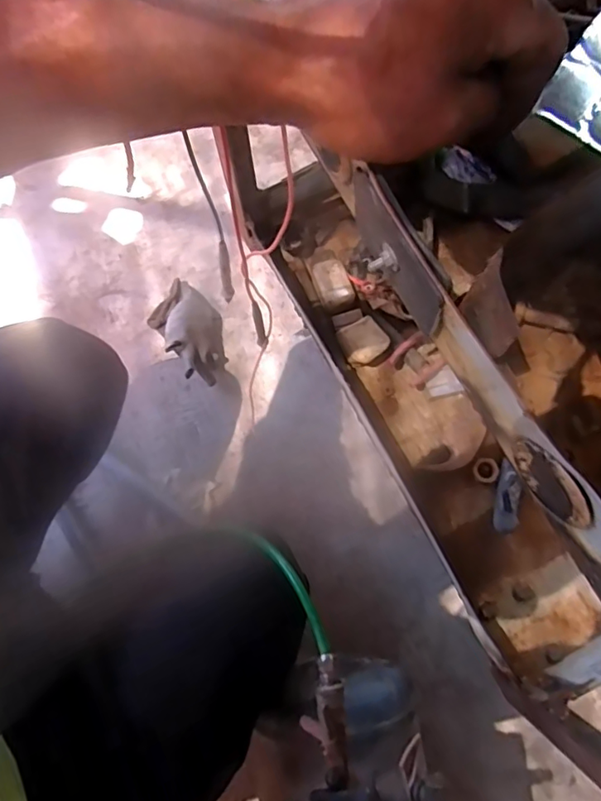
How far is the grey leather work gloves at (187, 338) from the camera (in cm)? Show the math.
Edges: (155, 308), (215, 383)
Actual size ≈ 13.9 cm
Size in the image = √((215 - 155)² + (383 - 308)²) = 96 px
Focal length ≈ 530 px
Distance from the camera = focal length · actual size / size in the image = 530 · 13.9 / 96 = 76.7 cm
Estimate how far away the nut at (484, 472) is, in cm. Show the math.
Edges: (472, 471), (499, 471)
Actual size ≈ 3.3 cm
Size in the image = 499 - 472 = 27 px
Distance from the camera = focal length · actual size / size in the image = 530 · 3.3 / 27 = 64.8 cm
